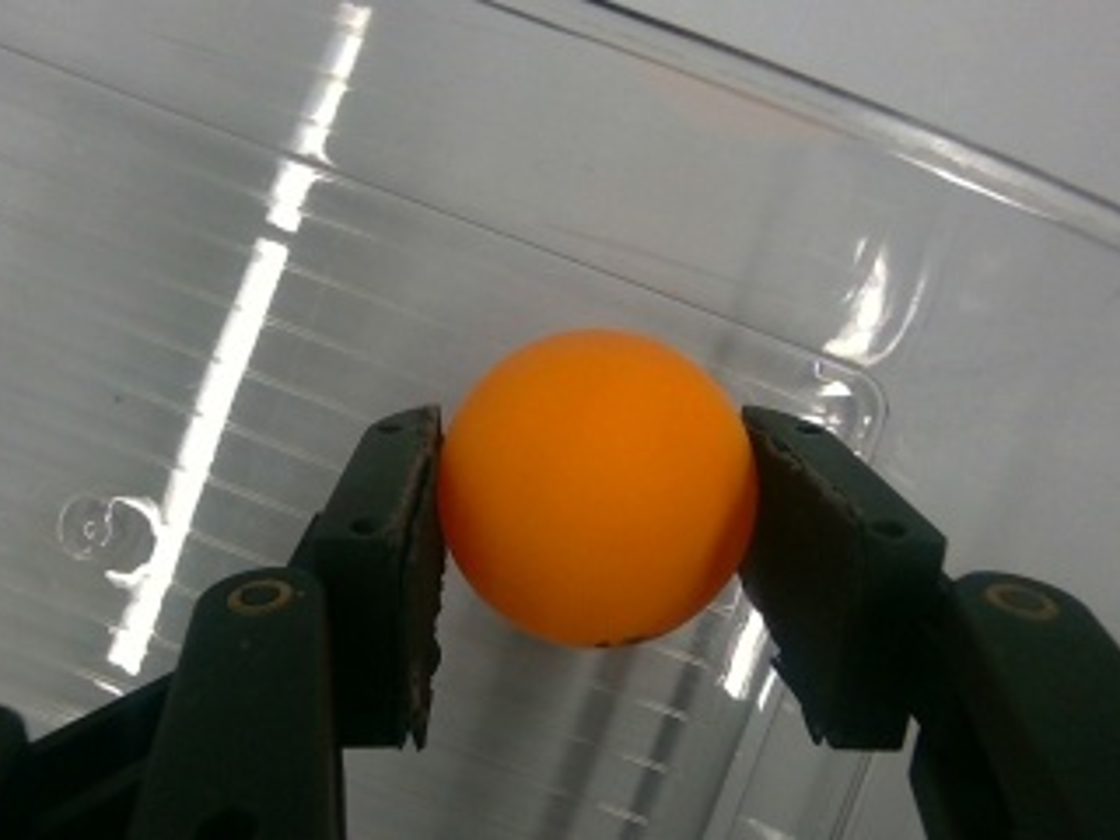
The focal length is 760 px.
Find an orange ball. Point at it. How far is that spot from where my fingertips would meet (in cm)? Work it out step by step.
Where the fingertips would meet: pixel (589, 470), depth ≈ 11.4 cm
Orange ball: pixel (600, 470), depth ≈ 7.8 cm
Forward = object depth − fingertip depth = 7.8 − 11.4 = -3.6 cm
Right of the fingertips ≈ -0.2 cm
Down from the fingertips ≈ -0.2 cm
Straight-line distance = √(forward² + right² + down²) = √((-3.6)² + (-0.2)² + (-0.2)²) = 3.6 cm
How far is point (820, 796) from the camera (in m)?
0.15
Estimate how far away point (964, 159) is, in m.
0.15
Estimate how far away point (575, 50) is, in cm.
14.5
